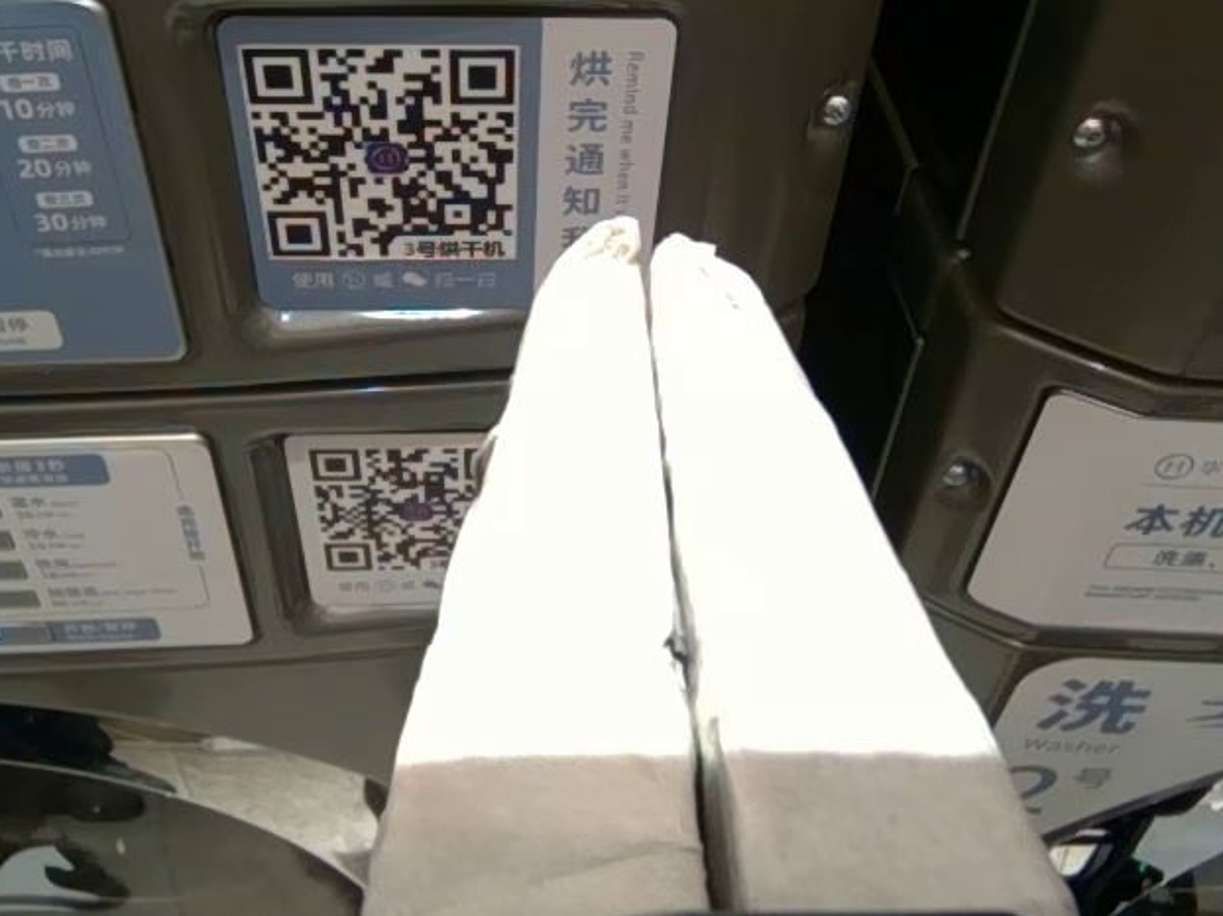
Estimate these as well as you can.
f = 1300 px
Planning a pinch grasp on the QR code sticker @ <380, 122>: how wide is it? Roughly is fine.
Approximately 6 centimetres
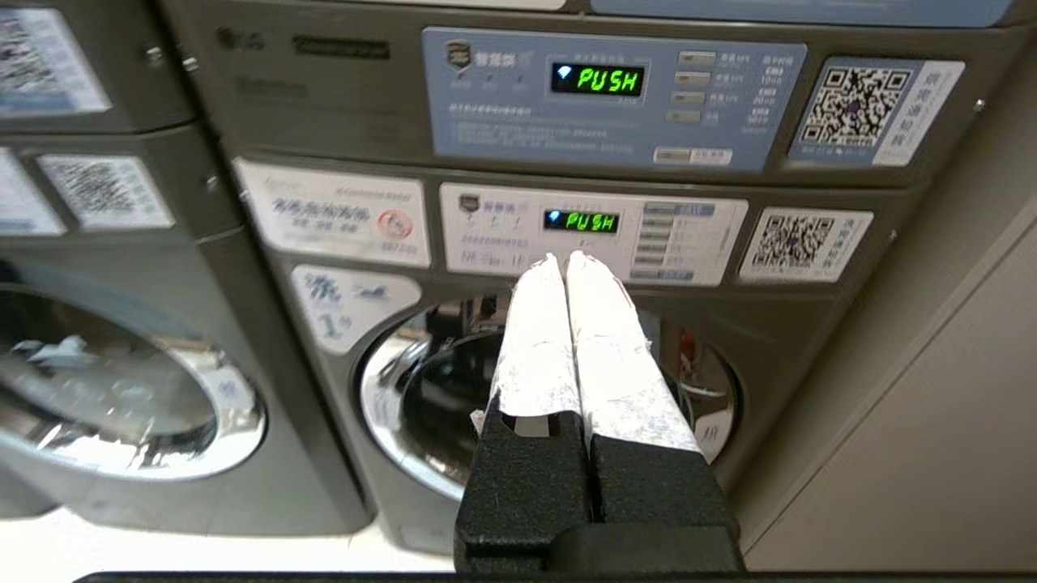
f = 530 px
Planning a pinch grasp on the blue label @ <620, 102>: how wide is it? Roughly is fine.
Approximately 10 centimetres
